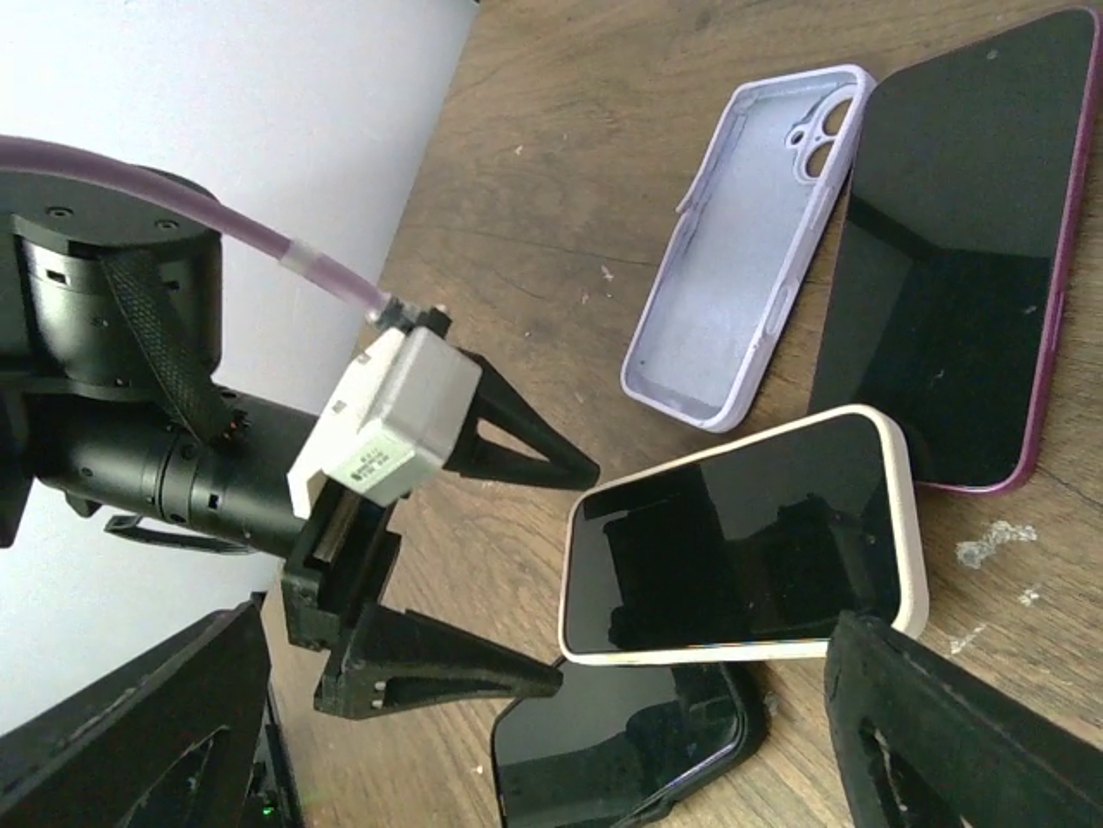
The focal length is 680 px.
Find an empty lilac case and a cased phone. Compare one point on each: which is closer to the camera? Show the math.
Empty lilac case: at (748, 242), depth ~ 28.7 cm
Cased phone: at (741, 533), depth ~ 23.1 cm
Compare the depths: 23.1 < 28.7
Answer: cased phone
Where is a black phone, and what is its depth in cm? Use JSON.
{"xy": [621, 752], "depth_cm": 26.3}
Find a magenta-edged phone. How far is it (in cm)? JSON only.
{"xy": [957, 259], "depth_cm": 20.7}
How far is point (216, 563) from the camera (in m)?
0.769
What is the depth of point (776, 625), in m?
0.209
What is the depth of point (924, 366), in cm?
20.8
